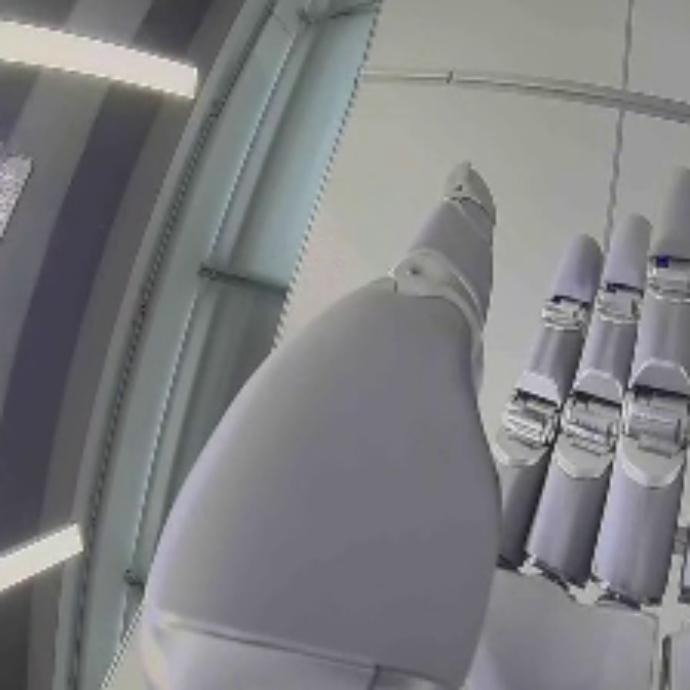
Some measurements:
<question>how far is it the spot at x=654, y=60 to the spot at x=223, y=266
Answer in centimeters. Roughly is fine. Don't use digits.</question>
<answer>One hundred seventy-seven centimetres</answer>
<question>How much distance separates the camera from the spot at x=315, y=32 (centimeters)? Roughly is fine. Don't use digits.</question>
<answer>One hundred eighty-eight centimetres</answer>
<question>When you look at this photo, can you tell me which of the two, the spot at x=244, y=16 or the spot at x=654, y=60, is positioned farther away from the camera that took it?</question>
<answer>The spot at x=244, y=16</answer>
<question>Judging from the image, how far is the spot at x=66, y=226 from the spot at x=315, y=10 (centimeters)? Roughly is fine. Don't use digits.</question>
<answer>One hundred forty-five centimetres</answer>
